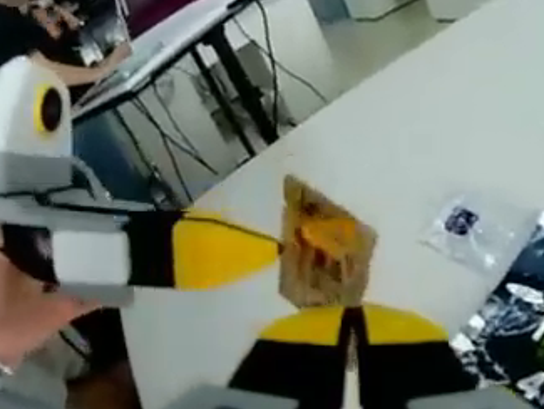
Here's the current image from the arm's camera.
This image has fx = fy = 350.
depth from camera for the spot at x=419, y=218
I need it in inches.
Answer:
10.2 inches
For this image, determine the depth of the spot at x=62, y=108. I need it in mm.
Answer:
158 millimeters
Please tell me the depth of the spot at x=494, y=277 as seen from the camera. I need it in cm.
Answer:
19.0 centimeters
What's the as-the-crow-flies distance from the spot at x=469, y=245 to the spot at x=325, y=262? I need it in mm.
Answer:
145 millimeters
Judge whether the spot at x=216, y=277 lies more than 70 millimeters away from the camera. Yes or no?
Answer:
Yes
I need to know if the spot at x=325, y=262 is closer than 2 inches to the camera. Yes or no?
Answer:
No
